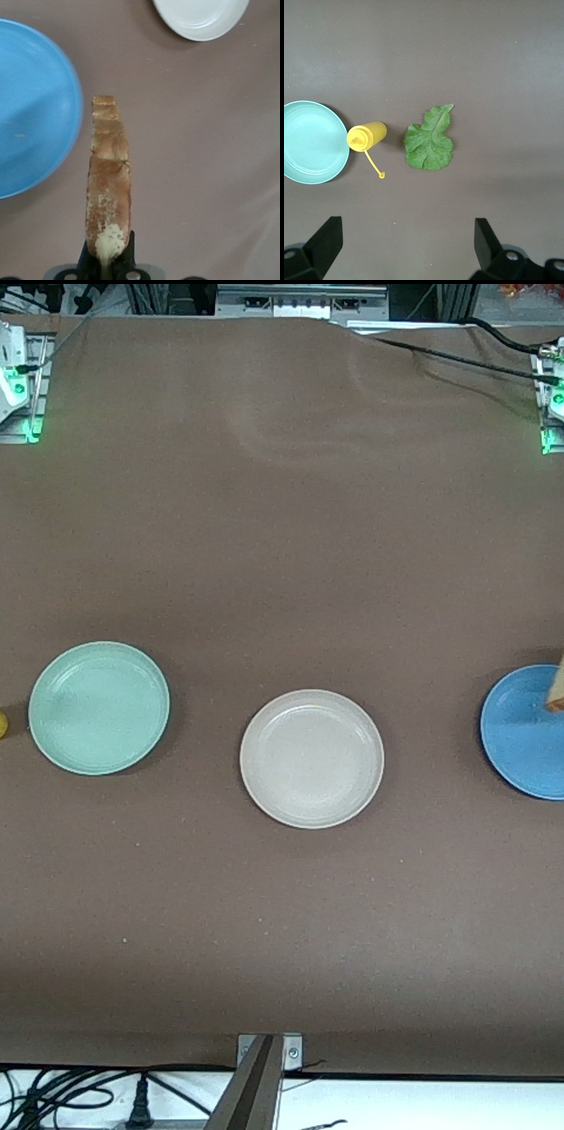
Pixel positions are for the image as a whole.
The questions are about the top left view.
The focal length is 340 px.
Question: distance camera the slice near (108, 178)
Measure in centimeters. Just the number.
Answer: 13.8

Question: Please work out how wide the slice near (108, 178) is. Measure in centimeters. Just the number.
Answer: 1.7

